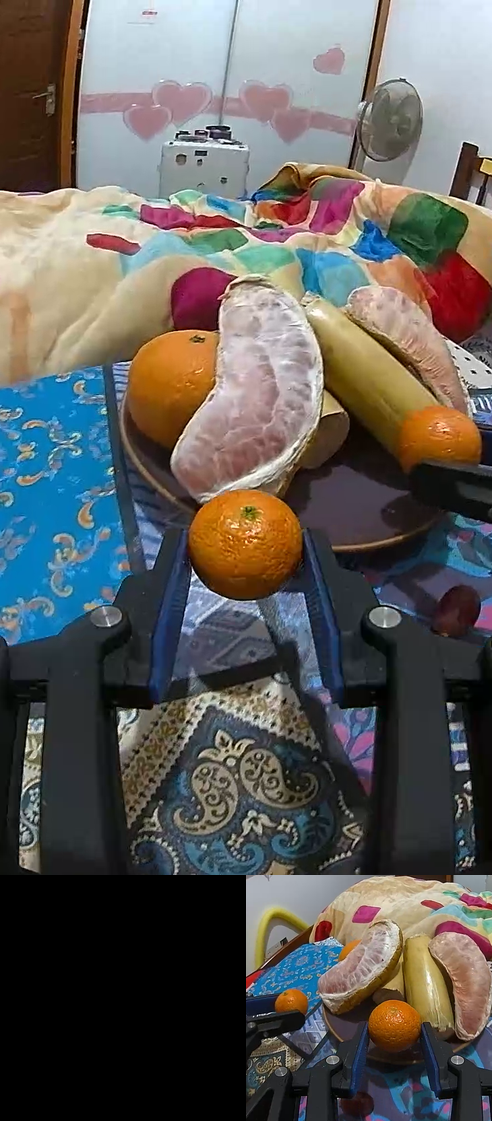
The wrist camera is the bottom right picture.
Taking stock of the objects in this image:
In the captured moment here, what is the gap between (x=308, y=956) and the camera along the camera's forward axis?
338 millimetres

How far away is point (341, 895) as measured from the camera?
668mm

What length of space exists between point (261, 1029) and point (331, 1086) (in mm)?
80

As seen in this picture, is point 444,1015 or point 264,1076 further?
point 264,1076

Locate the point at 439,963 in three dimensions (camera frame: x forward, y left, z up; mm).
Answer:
(147, -63, 31)

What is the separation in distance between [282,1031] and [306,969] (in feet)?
0.670

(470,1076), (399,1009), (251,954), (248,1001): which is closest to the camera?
(470,1076)

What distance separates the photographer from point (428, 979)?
14.1 cm

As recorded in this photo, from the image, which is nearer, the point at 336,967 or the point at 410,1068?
the point at 410,1068

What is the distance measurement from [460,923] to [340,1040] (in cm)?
37.9

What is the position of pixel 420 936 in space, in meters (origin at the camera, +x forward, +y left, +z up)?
(0.168, -0.052, 0.064)

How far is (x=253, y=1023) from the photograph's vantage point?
0.359 feet

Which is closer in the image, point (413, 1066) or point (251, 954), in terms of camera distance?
point (413, 1066)

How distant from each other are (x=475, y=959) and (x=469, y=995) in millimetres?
34

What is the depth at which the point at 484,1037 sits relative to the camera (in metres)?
0.143

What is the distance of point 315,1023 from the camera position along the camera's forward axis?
204 millimetres

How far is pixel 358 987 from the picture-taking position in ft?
0.536

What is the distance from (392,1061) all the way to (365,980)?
76mm

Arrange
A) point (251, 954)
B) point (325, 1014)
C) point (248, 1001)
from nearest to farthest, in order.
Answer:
point (248, 1001) < point (325, 1014) < point (251, 954)

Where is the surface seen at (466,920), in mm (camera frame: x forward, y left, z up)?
(400, -272, 220)

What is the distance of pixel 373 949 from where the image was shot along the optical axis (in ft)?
0.549

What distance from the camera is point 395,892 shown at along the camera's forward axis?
2.033 feet

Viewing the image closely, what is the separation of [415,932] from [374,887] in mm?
377
